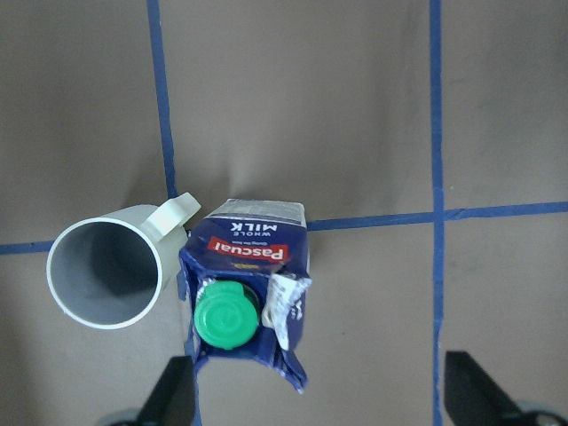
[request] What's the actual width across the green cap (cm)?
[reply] Probably around 3.0 cm.
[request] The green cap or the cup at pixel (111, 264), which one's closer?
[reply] The green cap is nearer.
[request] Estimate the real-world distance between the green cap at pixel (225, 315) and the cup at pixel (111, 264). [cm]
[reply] Somewhere around 22.5 cm.
